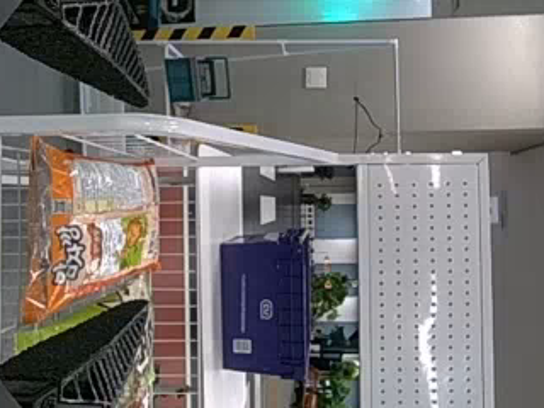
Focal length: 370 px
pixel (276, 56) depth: 223 centimeters
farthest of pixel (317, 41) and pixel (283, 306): pixel (317, 41)
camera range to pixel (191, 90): 173 centimeters
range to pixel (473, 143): 238 centimeters
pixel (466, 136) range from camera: 220 centimeters
